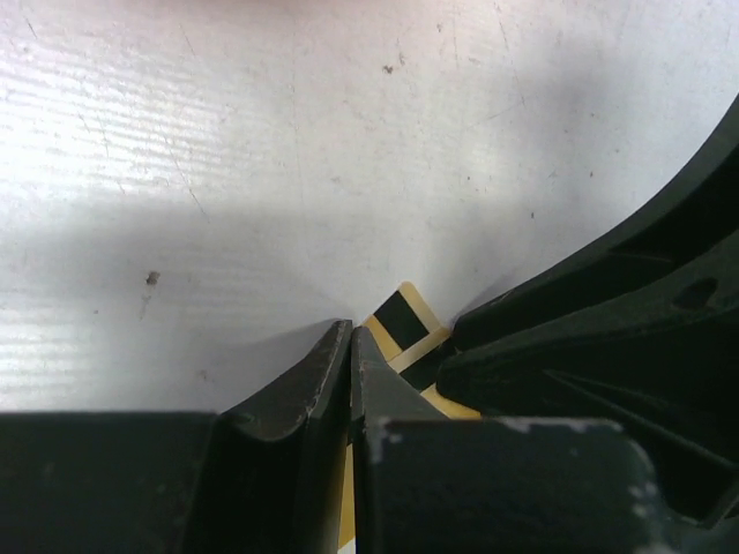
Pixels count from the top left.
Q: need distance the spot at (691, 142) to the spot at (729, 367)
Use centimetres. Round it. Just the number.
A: 18
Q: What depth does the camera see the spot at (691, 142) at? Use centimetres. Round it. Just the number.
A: 23
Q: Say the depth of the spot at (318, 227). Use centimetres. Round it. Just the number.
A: 14
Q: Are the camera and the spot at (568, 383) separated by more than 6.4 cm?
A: Yes
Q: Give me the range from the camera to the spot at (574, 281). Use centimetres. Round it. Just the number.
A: 15
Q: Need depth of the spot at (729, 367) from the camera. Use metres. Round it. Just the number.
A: 0.10
